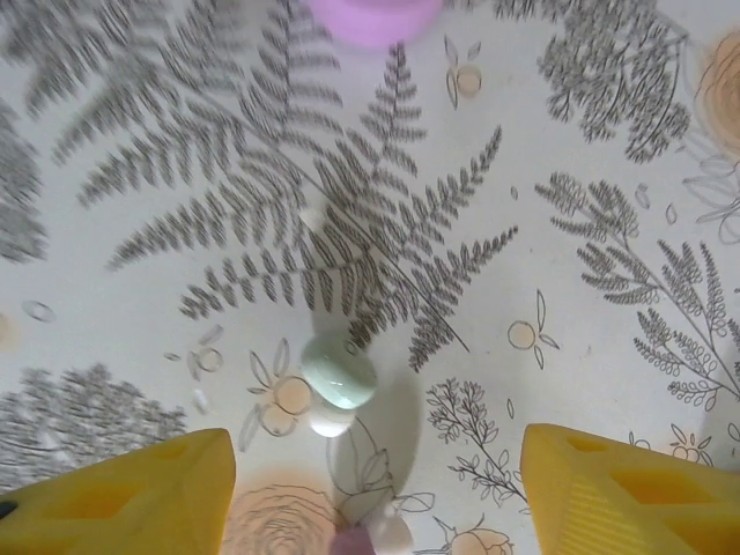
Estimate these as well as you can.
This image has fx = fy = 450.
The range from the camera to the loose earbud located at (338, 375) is 0.123 meters.
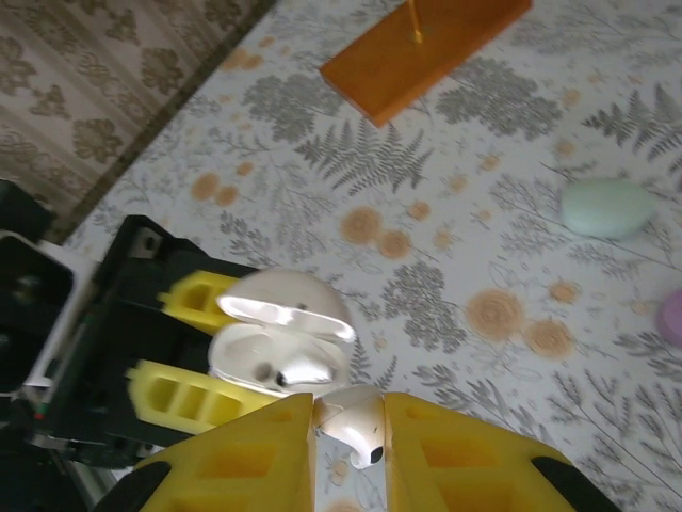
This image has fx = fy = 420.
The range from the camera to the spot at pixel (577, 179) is 0.346 meters.
